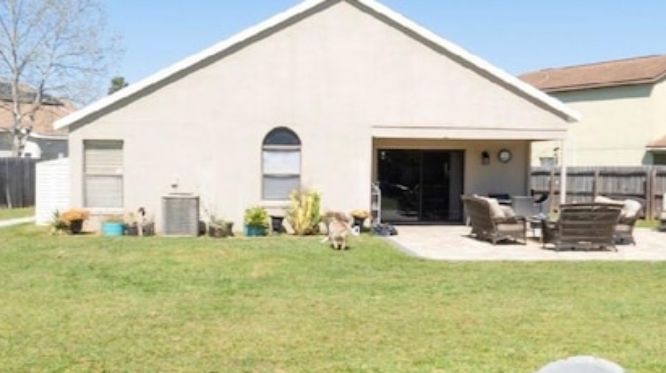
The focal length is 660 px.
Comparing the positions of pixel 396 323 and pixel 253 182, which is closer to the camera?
pixel 396 323

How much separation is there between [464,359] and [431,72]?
12.6m

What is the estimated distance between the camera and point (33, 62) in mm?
32246

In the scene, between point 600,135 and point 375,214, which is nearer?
point 375,214

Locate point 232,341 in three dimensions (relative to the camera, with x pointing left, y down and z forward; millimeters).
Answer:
(1031, 1585, 6660)

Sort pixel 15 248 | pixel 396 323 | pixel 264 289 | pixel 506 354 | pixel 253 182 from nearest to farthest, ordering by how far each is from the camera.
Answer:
pixel 506 354 → pixel 396 323 → pixel 264 289 → pixel 15 248 → pixel 253 182

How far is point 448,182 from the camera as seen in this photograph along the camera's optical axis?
20452 millimetres

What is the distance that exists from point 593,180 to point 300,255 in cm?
1564

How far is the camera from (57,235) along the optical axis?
1573cm

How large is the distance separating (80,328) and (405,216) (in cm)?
1471

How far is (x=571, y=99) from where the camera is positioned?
3423 cm

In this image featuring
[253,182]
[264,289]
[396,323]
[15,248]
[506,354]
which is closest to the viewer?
[506,354]

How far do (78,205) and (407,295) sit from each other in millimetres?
10719

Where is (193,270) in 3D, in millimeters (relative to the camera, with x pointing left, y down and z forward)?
(2395, 1433, 11163)

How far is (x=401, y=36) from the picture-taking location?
17619 mm

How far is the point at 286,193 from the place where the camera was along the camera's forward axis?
1726 centimetres

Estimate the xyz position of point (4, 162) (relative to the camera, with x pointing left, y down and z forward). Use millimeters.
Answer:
(13823, -990, 27092)

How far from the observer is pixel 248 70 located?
55.8 ft

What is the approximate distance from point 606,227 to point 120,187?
11.5 meters

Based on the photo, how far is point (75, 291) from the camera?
915 centimetres

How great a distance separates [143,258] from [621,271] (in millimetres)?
8599

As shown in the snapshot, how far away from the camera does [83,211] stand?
53.9ft

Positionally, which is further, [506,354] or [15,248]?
[15,248]
